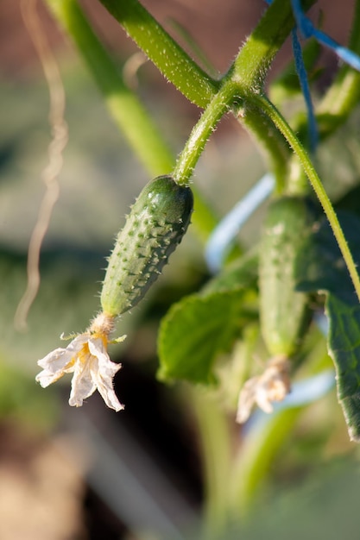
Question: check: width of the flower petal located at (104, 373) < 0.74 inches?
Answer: yep

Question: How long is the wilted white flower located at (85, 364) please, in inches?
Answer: 1.0 inches

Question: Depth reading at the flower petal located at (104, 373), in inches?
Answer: 12.0 inches

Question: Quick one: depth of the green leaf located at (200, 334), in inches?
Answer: 16.5 inches

